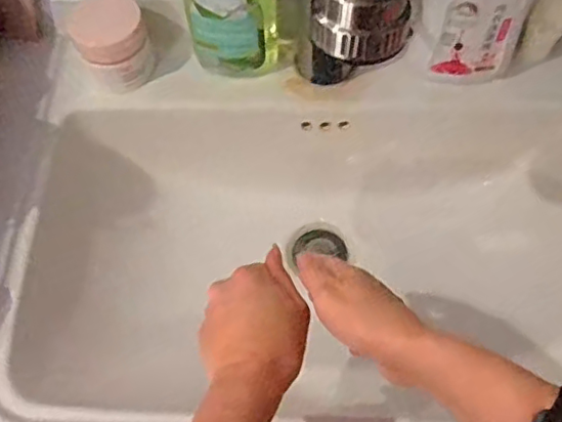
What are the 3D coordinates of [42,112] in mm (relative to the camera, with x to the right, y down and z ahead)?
(-236, -97, 614)

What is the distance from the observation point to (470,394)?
1.070 ft

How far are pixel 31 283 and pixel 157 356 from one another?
0.145 meters

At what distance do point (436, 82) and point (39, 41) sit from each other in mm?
413

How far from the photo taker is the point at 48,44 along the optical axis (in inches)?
25.90

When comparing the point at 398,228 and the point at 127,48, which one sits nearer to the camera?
the point at 127,48

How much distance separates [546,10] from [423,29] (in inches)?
4.47

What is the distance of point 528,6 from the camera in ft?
1.917

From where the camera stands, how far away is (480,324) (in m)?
0.627

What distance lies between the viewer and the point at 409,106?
2.128 ft

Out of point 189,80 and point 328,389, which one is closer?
point 328,389

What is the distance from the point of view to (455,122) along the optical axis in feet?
2.129

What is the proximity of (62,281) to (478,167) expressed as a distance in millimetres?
442

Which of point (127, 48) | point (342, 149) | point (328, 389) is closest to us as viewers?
point (328, 389)

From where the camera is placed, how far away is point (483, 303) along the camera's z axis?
63.5 centimetres

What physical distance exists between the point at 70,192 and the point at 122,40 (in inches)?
6.28

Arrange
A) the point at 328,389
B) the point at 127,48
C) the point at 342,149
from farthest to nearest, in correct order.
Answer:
the point at 342,149
the point at 127,48
the point at 328,389

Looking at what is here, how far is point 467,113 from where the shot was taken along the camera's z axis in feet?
2.110

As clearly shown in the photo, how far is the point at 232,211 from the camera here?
0.687 metres

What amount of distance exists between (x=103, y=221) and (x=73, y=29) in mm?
193

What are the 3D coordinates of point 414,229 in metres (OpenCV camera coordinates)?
(0.146, 0.021, 0.690)

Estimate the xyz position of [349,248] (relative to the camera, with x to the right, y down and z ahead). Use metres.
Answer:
(0.076, 0.042, 0.700)

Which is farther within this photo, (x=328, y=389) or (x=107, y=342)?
(x=107, y=342)
